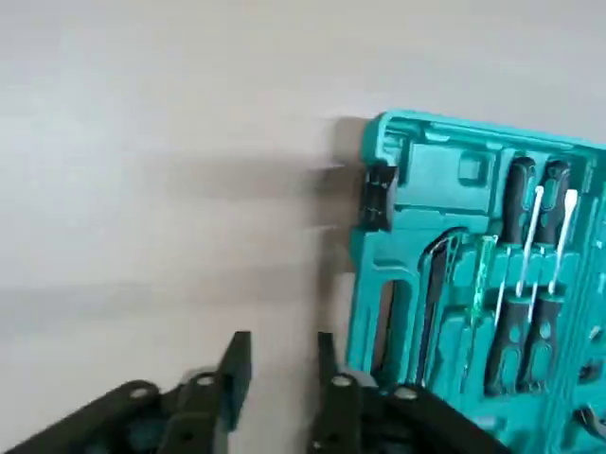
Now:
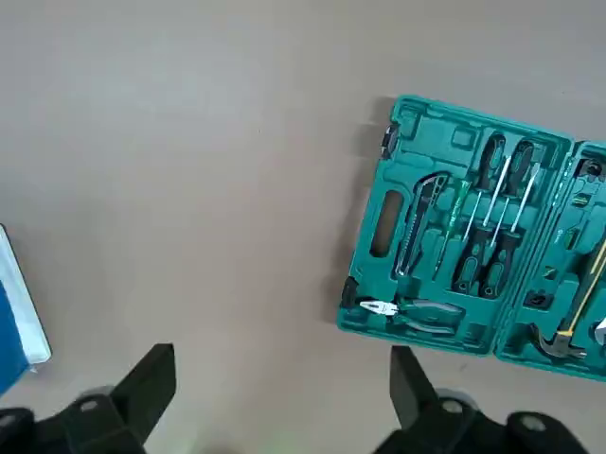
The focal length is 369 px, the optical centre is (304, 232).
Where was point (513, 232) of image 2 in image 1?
[553, 293]
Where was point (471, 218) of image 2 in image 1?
[500, 288]
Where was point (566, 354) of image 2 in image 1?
out of view
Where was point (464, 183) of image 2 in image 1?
[487, 239]
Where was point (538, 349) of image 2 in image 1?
[592, 434]
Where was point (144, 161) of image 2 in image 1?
out of view
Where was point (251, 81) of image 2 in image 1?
[75, 114]
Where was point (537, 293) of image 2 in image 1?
[585, 365]
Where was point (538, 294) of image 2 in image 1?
[585, 366]
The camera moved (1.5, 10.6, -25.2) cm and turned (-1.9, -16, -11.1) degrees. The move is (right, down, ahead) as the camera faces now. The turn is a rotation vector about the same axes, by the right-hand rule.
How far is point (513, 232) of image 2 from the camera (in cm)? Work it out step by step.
Match in image 1: (553, 293)
Lens distortion: small
Without the rotation = (553, 293) rotated by (1.9, 16, 11.1) degrees = (717, 367)
Shift in x = 717 - 513 = 204 px
Pixels from centre = 717 - 304 = 413 px
Depth = (focal length * move right - pixels from centre * move ahead) / shift = (369 * 1.5 - 413 * (-25.2)) / 204 = (553.5 - (-10407.6)) / 204 = 10961.1 / 204 = 53.7 cm
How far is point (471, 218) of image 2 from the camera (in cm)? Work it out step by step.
Match in image 1: (500, 288)
Lens distortion: small
Without the rotation = (500, 288) rotated by (1.9, 16, 11.1) degrees = (639, 342)
Shift in x = 639 - 471 = 168 px
Pixels from centre = 639 - 304 = 335 px
Depth = (focal length * move right - pixels from centre * move ahead) / shift = (369 * 1.5 - 335 * (-25.2)) / 168 = (553.5 - (-8442)) / 168 = 8995.5 / 168 = 53.5 cm
